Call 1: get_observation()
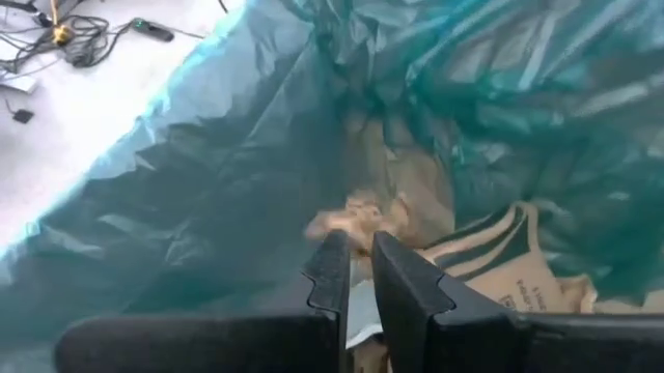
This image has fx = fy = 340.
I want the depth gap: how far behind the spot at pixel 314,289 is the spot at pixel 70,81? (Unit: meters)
1.62 m
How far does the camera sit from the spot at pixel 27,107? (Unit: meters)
1.64 m
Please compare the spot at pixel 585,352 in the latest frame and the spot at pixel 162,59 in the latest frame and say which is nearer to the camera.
the spot at pixel 585,352 in the latest frame
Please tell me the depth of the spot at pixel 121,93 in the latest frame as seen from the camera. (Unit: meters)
1.59 m
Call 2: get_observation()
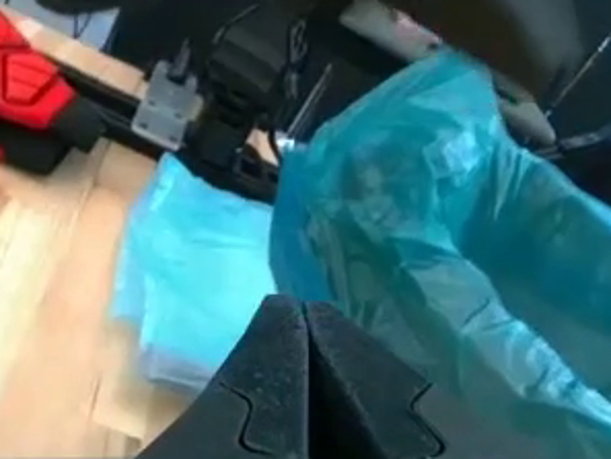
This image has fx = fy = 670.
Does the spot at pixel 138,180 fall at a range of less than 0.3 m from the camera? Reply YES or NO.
NO
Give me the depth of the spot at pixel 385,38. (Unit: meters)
0.98 m
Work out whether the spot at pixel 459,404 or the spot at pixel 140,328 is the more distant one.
the spot at pixel 140,328
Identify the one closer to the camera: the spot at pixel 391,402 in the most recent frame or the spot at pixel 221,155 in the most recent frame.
the spot at pixel 391,402 in the most recent frame
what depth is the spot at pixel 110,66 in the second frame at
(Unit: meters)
0.74 m
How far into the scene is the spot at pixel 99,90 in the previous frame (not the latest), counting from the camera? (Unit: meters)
1.62 m
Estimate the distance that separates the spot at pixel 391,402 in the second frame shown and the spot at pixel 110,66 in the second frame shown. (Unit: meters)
0.74 m
